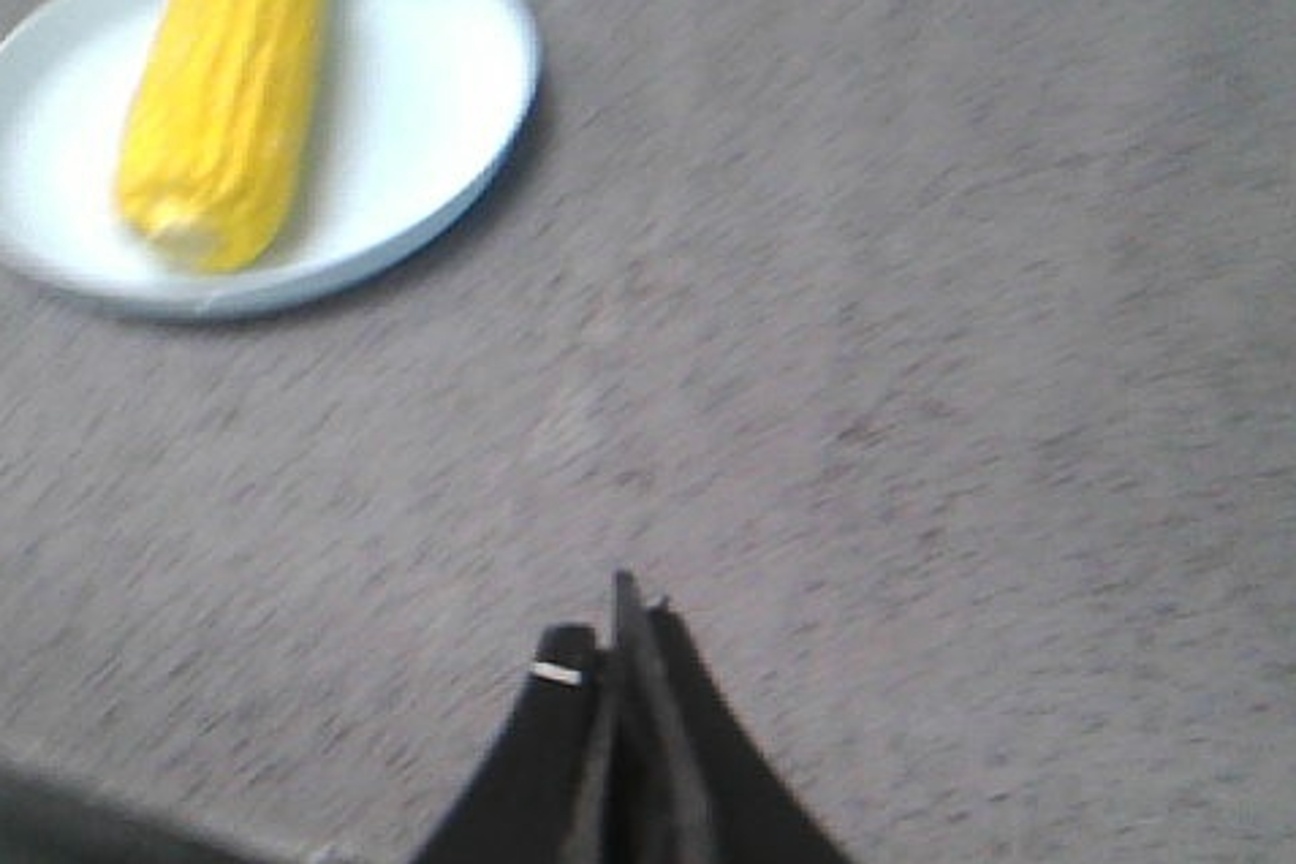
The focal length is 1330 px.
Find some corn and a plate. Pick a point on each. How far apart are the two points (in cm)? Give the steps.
Corn: pixel (218, 115), depth: about 38.4 cm
Plate: pixel (430, 33), depth: about 47.5 cm
Difference in the image plane: about 6.7 cm
Depth difference = 47.5 - 38.4 = 9.1 cm
Distance = sqrt(difference in the image plane^2 + depth difference^2) = sqrt(6.7^2 + 9.1^2) = 11.3 cm
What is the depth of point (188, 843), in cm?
30.8
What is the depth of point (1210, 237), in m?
0.400
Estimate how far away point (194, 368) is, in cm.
38.1
